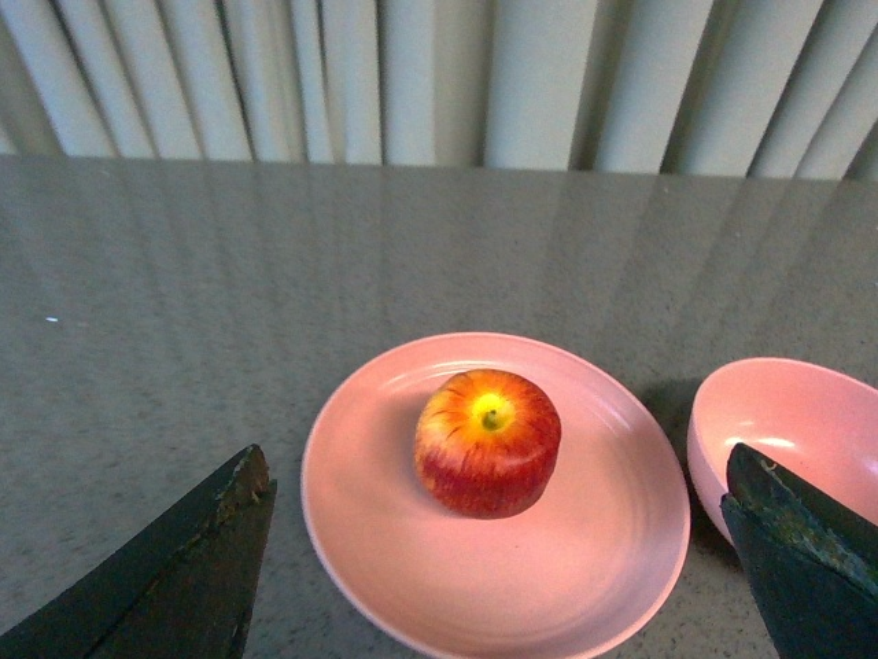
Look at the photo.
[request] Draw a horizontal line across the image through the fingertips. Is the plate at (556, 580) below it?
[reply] yes
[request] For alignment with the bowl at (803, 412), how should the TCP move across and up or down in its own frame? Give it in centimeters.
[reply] right by 20.5 centimeters, down by 12.7 centimeters
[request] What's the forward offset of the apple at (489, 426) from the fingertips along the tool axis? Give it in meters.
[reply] ~0.118 meters
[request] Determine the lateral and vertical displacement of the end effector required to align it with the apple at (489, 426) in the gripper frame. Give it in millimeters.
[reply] right by 14 millimeters, down by 90 millimeters
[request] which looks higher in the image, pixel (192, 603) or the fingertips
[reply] the fingertips
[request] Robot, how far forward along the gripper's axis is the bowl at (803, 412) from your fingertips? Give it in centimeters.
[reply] ~17.5 centimeters
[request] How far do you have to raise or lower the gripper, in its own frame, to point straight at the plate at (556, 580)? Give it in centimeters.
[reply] down by 16.3 centimeters
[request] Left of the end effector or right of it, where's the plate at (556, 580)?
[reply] right
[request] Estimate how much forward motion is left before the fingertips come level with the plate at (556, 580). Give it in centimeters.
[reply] ~9.1 centimeters
